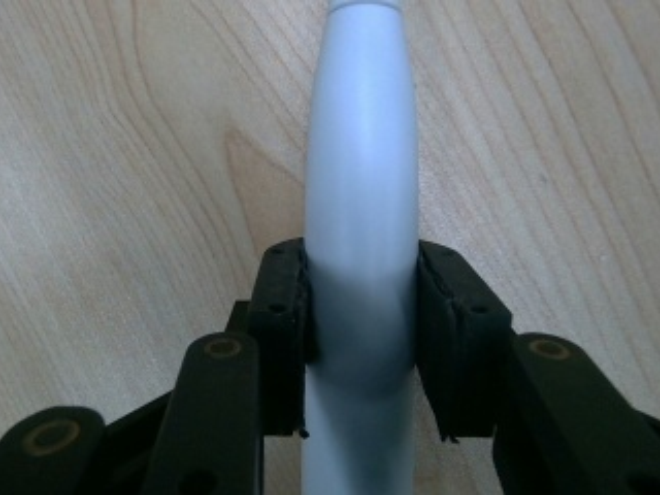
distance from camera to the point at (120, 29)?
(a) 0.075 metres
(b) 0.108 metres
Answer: b
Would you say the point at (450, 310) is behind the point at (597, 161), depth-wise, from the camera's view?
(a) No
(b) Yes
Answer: a
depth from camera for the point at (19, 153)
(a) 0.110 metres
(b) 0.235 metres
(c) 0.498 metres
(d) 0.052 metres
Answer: a
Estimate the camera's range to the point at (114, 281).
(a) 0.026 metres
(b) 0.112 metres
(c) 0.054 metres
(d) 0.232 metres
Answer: b
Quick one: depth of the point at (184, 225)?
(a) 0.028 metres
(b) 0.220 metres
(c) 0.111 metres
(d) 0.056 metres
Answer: c
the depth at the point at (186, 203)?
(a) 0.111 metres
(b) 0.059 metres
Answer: a
